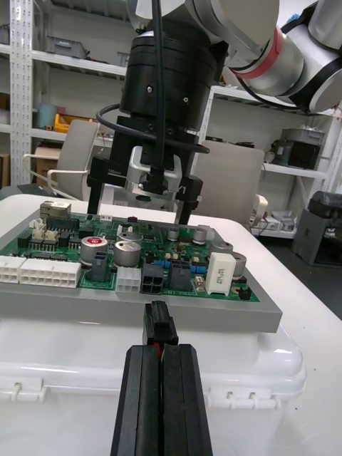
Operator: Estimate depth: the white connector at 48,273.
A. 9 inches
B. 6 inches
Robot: B
